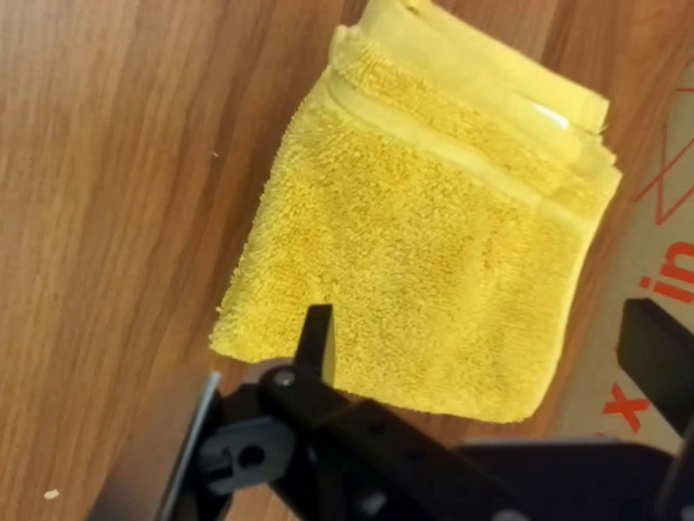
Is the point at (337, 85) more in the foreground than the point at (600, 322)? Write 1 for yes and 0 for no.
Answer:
1
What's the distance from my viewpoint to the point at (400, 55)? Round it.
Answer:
Looks like 19 cm.
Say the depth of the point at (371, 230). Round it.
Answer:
About 20 cm.
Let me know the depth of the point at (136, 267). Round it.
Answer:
It's 23 cm away.
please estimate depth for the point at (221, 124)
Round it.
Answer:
The depth is 23 cm.
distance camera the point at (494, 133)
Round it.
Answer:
Roughly 20 cm.
